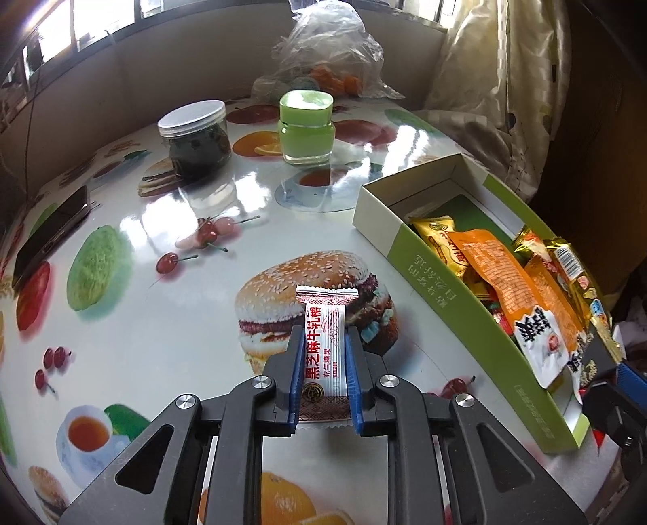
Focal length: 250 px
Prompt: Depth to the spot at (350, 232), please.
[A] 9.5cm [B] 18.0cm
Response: [B]

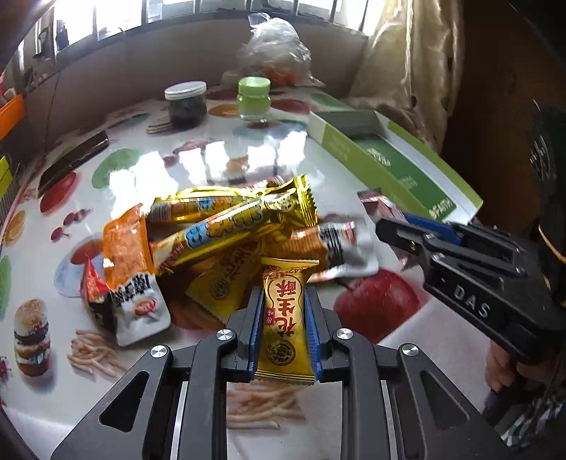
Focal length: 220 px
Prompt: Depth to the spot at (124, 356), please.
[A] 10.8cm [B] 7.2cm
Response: [A]

